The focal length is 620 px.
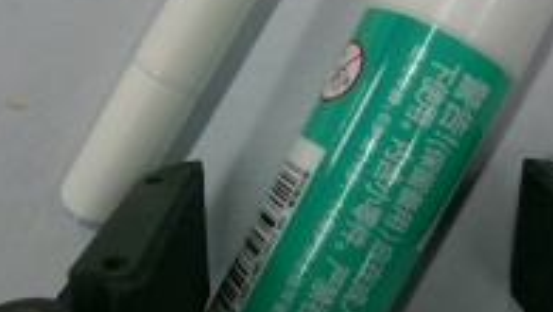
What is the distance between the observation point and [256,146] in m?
0.112

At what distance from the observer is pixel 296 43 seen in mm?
111

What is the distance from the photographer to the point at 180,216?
8.0 cm

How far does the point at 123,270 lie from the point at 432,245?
60 mm

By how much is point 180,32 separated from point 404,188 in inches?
1.84

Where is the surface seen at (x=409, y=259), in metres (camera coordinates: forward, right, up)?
(0.088, 0.019, -0.015)

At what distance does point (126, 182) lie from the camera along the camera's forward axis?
0.108 m

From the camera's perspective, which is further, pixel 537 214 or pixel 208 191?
pixel 208 191

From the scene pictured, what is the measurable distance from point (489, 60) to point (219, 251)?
0.058 meters

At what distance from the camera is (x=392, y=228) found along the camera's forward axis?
3.34 inches

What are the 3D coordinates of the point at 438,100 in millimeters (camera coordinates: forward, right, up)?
(83, 22, 8)

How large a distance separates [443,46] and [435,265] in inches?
1.66

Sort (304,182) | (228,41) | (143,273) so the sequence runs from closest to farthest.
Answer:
(143,273) → (304,182) → (228,41)

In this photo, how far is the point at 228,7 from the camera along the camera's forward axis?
0.346 ft

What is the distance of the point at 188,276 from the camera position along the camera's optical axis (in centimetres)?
8.4

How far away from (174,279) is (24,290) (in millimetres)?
56

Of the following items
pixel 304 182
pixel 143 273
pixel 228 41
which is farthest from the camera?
pixel 228 41

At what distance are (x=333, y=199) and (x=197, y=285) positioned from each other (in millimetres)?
23

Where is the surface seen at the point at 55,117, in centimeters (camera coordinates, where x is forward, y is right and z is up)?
(11.8, -4.1, 0.7)

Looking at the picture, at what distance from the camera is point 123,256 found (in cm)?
6.9

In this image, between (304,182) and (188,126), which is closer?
(304,182)

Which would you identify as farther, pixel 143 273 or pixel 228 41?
pixel 228 41

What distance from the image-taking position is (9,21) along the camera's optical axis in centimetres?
12.0
